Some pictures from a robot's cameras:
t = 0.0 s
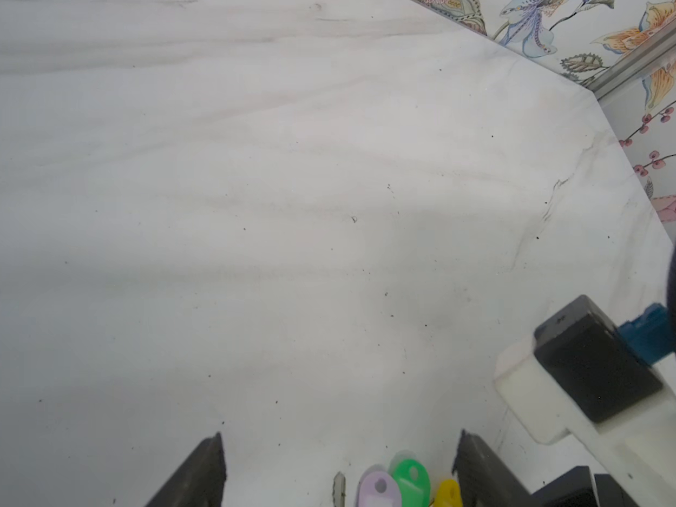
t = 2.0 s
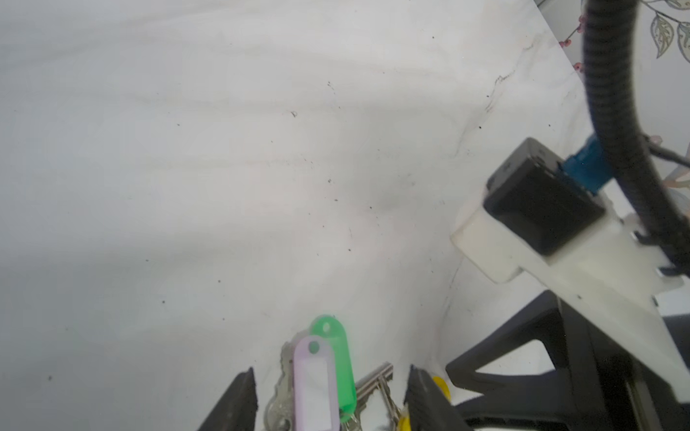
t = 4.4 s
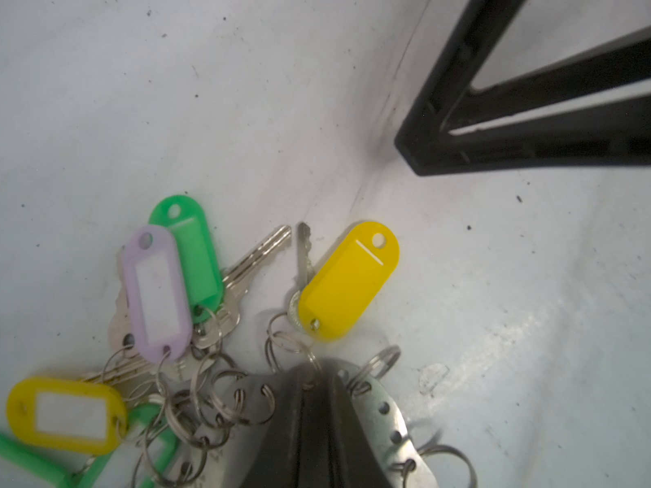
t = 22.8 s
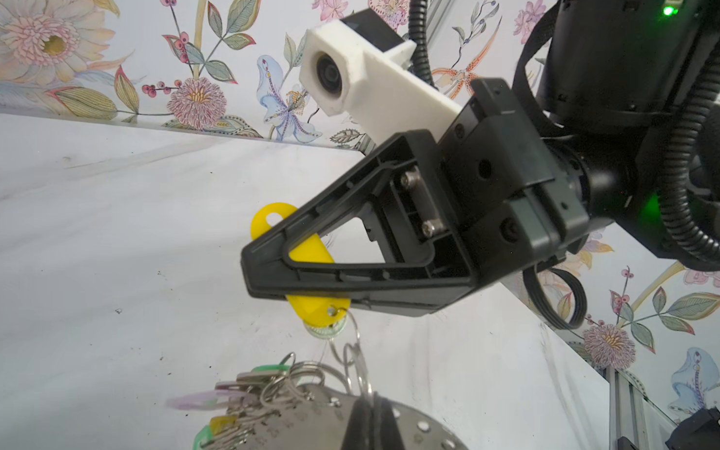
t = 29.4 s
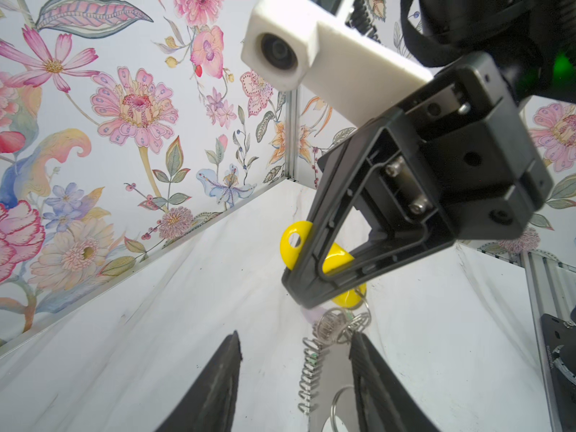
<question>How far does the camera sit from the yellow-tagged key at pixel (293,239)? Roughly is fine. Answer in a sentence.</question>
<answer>By my estimate, the yellow-tagged key at pixel (293,239) is 0.12 meters from the camera.</answer>
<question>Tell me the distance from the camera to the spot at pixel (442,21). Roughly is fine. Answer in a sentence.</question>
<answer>From the viewpoint of this photo, the spot at pixel (442,21) is 0.13 meters away.</answer>
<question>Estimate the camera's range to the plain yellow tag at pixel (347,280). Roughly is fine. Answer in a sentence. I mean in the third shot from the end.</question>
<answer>By my estimate, the plain yellow tag at pixel (347,280) is 0.11 meters from the camera.</answer>
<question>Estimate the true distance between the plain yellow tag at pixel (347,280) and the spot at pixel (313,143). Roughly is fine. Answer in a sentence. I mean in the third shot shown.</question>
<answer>The real-world distance between the plain yellow tag at pixel (347,280) and the spot at pixel (313,143) is approximately 0.06 meters.</answer>
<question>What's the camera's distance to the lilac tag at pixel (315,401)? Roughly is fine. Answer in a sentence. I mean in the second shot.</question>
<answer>From where the picture was taken, the lilac tag at pixel (315,401) is about 0.17 meters away.</answer>
